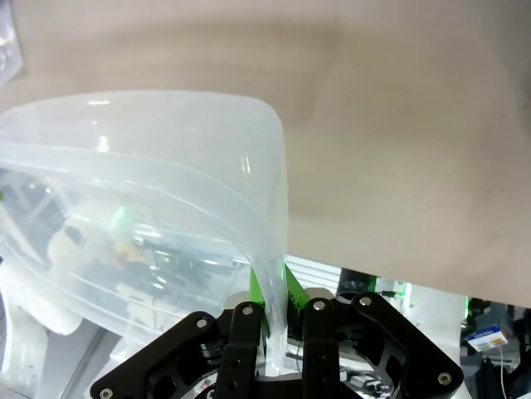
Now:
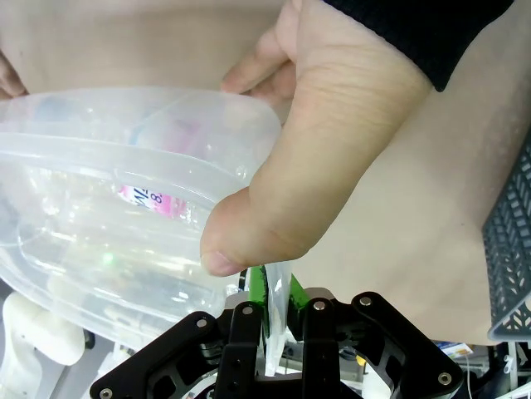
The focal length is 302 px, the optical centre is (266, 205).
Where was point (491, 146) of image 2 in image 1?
out of view
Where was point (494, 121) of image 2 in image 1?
out of view
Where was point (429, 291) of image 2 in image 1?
[492, 219]
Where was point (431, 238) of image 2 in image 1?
[494, 129]
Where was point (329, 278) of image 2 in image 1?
[371, 202]
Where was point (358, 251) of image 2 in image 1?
[407, 153]
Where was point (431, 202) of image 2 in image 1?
[490, 73]
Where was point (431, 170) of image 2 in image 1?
[484, 27]
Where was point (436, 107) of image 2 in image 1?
out of view
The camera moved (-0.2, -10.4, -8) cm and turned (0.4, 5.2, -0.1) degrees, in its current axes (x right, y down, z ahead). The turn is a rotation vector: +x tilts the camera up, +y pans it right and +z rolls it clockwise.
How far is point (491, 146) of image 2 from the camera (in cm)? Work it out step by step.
Same point in image 1: out of view, so can't triangulate
Estimated depth ≈ 21.7 cm
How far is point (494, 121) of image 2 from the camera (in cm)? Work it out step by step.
Same point in image 1: out of view, so can't triangulate
Estimated depth ≈ 20.2 cm
